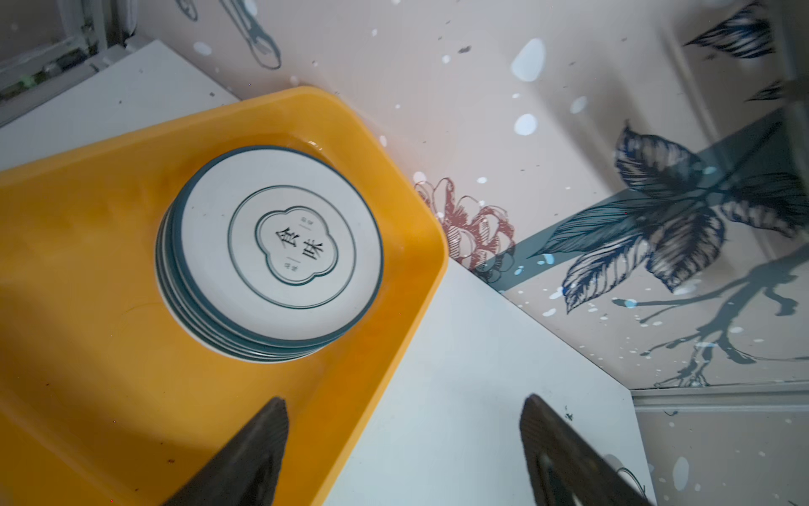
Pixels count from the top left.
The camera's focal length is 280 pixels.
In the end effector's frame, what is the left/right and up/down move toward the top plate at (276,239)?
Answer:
Left: 11.3 centimeters, down: 2.3 centimeters
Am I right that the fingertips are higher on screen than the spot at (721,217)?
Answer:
No
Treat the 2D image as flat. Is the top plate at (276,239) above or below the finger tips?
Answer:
Above
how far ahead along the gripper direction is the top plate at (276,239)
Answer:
17.5 centimeters
